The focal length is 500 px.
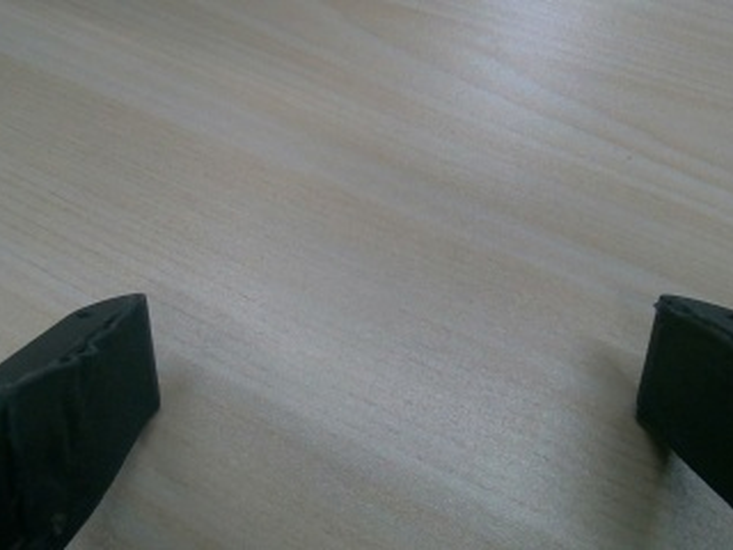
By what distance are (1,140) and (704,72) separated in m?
0.19

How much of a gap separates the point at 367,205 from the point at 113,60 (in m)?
0.09

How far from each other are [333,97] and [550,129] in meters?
0.06

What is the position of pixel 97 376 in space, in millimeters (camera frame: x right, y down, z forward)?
(-36, 14, 66)

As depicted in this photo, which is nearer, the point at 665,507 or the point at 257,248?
the point at 665,507

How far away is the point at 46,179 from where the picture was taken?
0.392ft

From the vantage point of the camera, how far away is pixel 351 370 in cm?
10.1

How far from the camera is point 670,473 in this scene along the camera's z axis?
9.4 cm

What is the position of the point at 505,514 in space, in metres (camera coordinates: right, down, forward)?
(0.025, 0.043, 0.090)

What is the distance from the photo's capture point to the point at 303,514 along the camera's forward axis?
8.9 cm

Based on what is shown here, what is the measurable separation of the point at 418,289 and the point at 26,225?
0.09 meters

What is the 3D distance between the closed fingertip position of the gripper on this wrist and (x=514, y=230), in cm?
3.4

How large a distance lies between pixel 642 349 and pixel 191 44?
14.1 cm

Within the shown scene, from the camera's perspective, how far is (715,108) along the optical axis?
0.14 metres

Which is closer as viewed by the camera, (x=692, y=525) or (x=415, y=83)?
(x=692, y=525)

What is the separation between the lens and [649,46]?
0.478ft

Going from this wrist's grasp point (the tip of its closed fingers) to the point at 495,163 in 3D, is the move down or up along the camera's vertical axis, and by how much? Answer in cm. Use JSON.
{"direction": "up", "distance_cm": 3.4}

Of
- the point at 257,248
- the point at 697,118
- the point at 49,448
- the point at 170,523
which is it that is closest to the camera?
the point at 49,448

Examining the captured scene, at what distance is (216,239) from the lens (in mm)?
113

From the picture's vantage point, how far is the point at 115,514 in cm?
8.8

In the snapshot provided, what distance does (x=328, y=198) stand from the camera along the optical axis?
11.9cm

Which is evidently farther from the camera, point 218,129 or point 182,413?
point 218,129

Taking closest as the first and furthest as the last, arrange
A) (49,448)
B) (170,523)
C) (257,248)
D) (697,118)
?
(49,448) → (170,523) → (257,248) → (697,118)

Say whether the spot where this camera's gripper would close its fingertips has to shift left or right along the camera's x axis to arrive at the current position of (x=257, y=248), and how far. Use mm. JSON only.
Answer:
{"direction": "left", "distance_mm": 30}

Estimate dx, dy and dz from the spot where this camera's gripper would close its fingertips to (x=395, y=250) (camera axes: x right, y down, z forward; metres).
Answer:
(0.001, -0.012, 0.001)

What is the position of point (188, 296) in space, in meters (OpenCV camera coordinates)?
(-0.039, 0.005, 0.107)

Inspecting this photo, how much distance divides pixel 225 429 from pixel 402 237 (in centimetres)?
5.6
